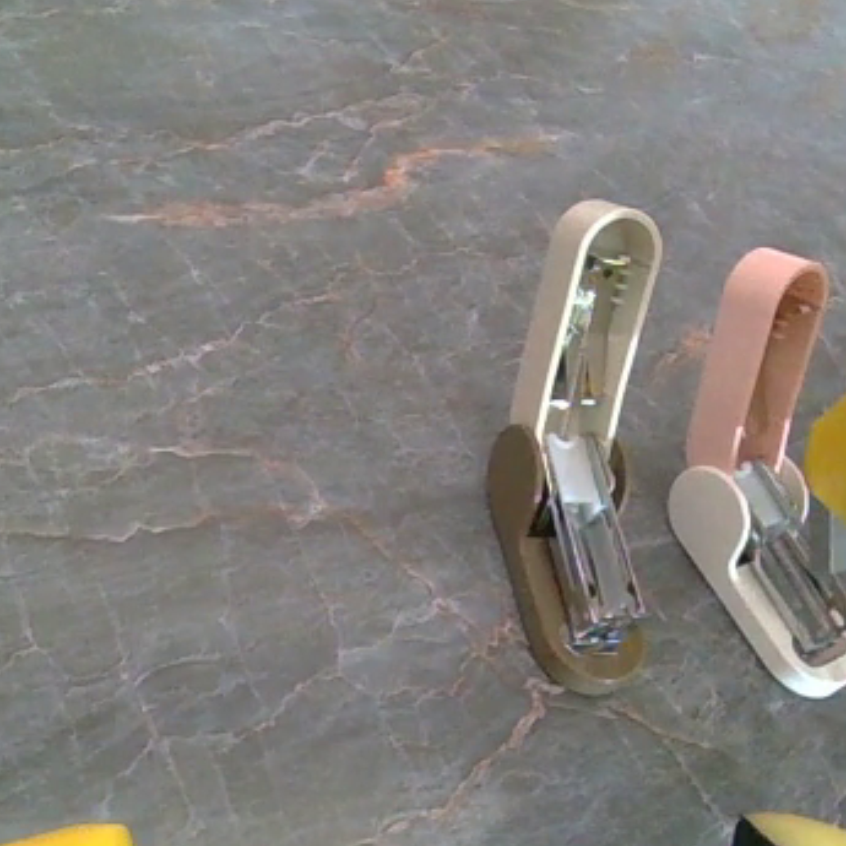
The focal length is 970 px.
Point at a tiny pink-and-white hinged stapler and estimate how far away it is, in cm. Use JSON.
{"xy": [739, 496], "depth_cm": 24.4}
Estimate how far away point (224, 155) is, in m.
0.291
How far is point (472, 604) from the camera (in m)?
0.228
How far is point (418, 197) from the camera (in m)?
0.312
